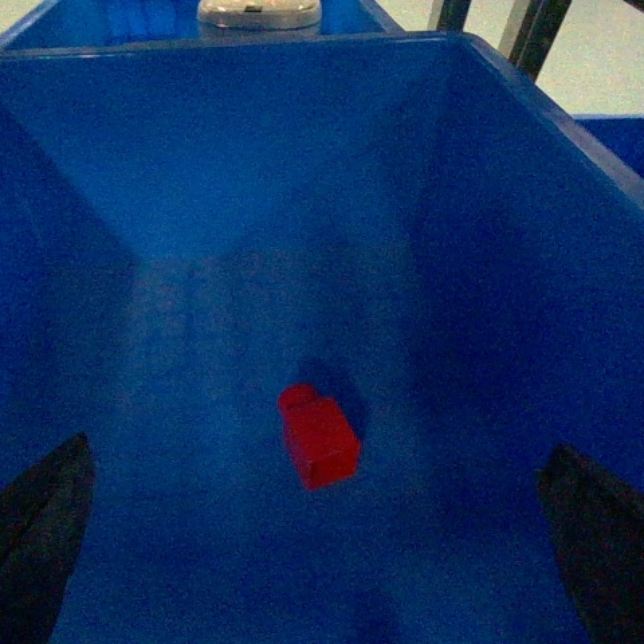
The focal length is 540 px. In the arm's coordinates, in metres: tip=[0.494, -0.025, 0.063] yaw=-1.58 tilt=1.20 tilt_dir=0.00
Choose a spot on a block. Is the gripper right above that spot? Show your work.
Block: at (318, 438)
Where the gripper would land: (293, 642)
Error right in the picture: about 0.015 m
Error up in the picture: about 0.097 m
Picture right, in the arm's axes = (cos(yaw), sin(yaw)) = (cos(-1.58), sin(-1.58)) = (-0.009, -1.000)
Picture up, in the arm's axes = (-sin(yaw), cos(yaw)) = (1.000, -0.009)
Move = error right * picture right + error up * picture up = 0.015 * (-0.009, -1.000) + 0.097 * (1.000, -0.009) = (0.097, -0.016) m
Target = tip + move = (0.494, -0.025) + (0.097, -0.016) = (0.591, -0.041) m
Length of the move = sqrt(0.097^2 + (-0.016)^2) = 0.098 m
Lined up (within 0.02 m)? 0.098 >= 0.02, so no
